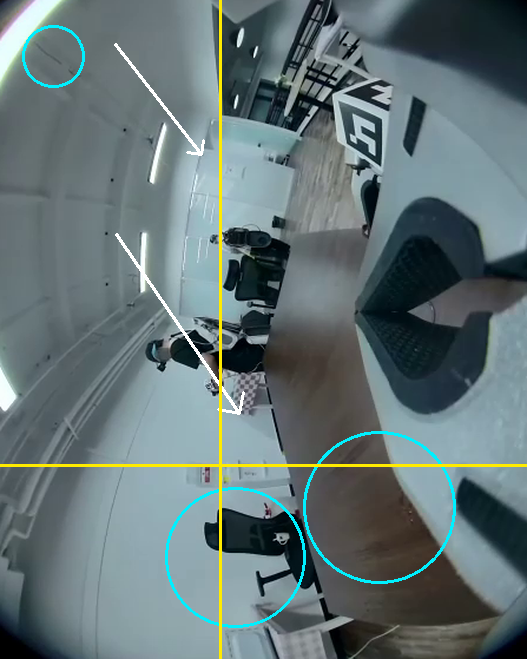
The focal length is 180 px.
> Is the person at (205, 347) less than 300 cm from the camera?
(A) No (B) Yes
(B) Yes
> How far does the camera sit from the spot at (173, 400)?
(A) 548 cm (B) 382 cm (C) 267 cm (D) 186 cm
(C) 267 cm
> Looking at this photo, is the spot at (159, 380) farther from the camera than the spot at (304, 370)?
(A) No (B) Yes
(B) Yes
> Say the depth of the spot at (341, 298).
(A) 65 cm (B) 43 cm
(B) 43 cm
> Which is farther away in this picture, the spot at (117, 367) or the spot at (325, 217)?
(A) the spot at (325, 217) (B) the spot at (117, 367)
(B) the spot at (117, 367)
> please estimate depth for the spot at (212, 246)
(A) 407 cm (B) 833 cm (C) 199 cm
(A) 407 cm
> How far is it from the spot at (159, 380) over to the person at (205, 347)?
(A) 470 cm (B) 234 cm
(B) 234 cm
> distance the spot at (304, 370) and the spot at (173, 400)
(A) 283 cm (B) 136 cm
(A) 283 cm
